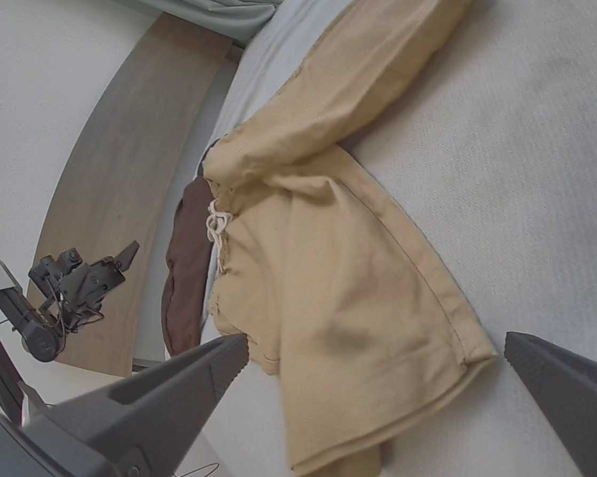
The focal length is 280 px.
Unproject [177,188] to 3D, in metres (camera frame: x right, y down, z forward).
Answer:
(-0.460, -0.176, 1.035)

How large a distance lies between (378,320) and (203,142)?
1.16 metres

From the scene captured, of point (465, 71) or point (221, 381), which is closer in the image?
point (221, 381)

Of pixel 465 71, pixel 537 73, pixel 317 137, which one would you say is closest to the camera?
pixel 537 73

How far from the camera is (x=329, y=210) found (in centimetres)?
18.8

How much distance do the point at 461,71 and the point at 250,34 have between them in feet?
4.35

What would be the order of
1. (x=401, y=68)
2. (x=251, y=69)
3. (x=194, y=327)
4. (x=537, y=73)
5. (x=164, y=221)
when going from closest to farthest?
(x=537, y=73), (x=401, y=68), (x=194, y=327), (x=251, y=69), (x=164, y=221)

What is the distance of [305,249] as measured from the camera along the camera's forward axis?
183 mm

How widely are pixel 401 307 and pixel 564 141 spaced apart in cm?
10.5

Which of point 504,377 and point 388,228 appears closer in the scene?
point 504,377

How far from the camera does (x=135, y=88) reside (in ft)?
3.25

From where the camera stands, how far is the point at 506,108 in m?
0.10

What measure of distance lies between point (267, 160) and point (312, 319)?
0.17 metres

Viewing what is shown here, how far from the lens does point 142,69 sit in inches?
39.63

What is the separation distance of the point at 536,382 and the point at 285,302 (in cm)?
13.2

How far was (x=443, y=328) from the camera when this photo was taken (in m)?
0.11

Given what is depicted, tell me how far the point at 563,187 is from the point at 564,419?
0.08 m

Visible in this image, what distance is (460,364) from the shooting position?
0.329 ft

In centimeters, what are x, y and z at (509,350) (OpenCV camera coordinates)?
(7.1, 4.3, 7.7)

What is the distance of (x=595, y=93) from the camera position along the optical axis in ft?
0.20

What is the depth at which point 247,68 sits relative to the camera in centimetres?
88.1

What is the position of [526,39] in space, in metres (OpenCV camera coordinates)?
(0.114, -0.104, 0.088)

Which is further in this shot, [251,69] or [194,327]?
[251,69]
